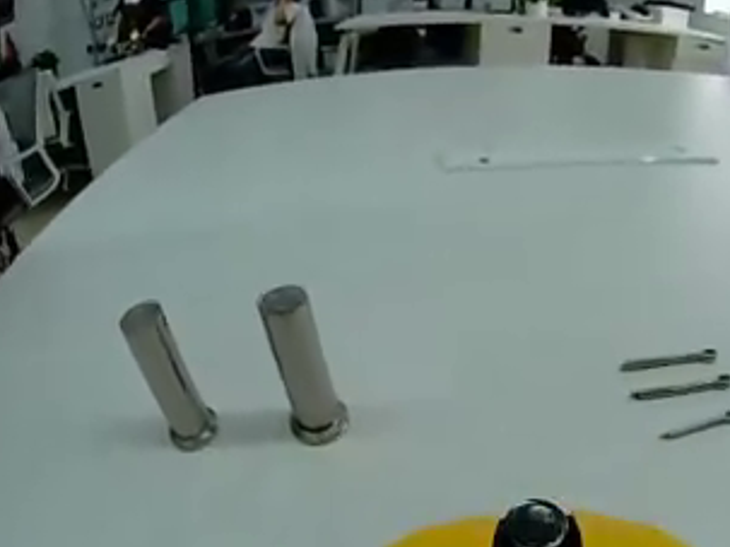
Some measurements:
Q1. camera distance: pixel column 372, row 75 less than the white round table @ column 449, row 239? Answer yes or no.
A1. no

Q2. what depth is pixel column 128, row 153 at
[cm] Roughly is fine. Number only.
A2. 69

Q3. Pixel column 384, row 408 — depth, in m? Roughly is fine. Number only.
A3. 0.22

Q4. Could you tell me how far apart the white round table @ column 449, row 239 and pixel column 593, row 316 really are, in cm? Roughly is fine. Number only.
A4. 12

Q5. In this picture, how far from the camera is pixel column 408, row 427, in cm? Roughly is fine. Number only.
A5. 21

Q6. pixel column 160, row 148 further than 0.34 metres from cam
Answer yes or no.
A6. yes

